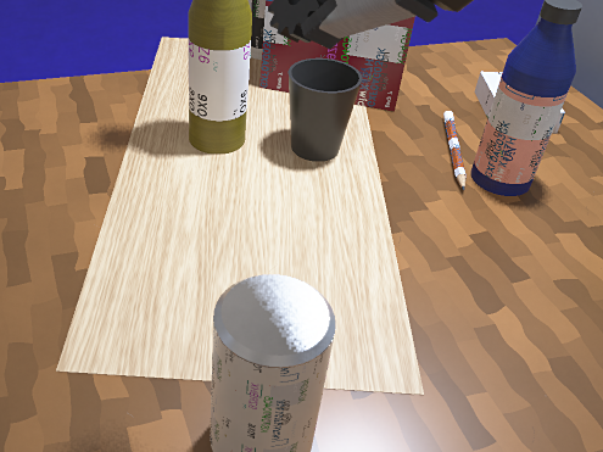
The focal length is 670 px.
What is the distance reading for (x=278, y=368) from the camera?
0.337 meters

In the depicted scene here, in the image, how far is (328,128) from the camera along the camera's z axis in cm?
65.7

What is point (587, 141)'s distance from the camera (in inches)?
30.30

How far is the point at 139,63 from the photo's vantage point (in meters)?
2.240

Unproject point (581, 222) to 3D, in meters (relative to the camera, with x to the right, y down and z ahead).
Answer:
(0.261, -0.004, 0.654)

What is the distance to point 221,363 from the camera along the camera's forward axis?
14.01 inches

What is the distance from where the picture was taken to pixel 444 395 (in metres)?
0.482

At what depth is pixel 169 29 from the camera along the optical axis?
246.9cm

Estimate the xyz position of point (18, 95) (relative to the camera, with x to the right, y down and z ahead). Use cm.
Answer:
(-32.3, -14.9, 73.2)

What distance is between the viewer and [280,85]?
78.8 centimetres

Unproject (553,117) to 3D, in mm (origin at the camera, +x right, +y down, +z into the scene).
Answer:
(226, -98, 624)

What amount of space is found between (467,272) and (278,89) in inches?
13.20

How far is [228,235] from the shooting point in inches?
23.05
